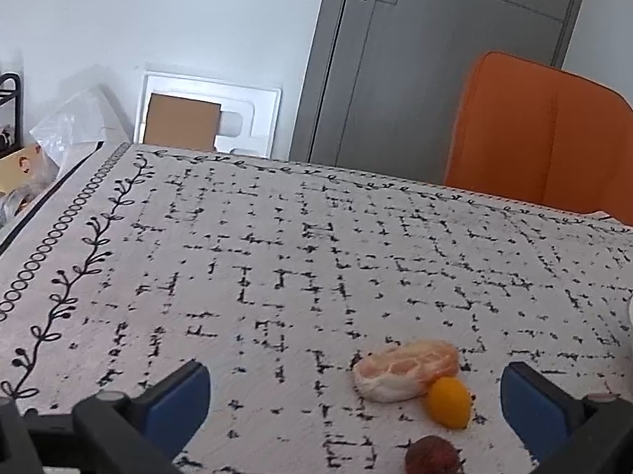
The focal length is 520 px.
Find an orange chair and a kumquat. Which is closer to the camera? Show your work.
Orange chair: pixel (556, 139), depth ≈ 87.7 cm
Kumquat: pixel (449, 402), depth ≈ 25.6 cm
Compare the depths: 25.6 < 87.7
Closer: kumquat
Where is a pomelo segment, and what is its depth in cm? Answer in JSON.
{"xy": [407, 370], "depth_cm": 26.7}
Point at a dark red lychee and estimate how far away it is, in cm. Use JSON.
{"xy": [431, 462], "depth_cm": 21.7}
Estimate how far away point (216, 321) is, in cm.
28.7
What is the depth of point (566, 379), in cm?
31.7
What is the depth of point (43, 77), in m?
1.499
